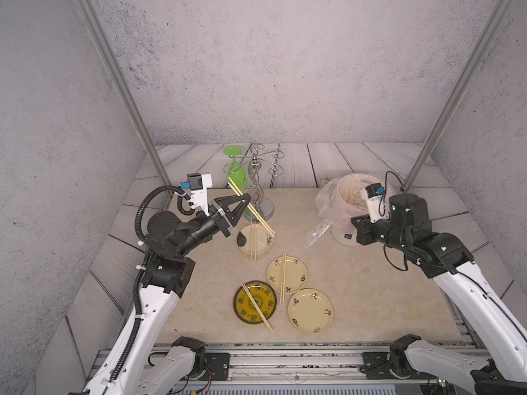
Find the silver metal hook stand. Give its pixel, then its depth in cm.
(256, 153), 91.0 cm
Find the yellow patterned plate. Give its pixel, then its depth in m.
(264, 297), 0.886 m
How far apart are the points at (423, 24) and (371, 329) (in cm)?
97.2
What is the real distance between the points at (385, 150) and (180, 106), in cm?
88.4
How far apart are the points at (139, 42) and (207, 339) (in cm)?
98.0
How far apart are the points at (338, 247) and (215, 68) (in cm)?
81.2
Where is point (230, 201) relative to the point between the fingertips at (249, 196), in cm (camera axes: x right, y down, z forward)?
-3.9, 1.4, -3.2
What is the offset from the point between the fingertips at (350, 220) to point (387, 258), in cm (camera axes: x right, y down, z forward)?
5.4, 8.6, -10.9
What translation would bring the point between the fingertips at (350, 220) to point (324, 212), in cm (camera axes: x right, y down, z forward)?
-3.8, -1.9, 19.1
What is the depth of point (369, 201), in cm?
61.1
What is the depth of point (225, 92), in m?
0.913
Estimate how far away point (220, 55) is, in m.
0.825
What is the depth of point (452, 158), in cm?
95.4
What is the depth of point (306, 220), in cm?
112.3
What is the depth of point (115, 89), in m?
0.863
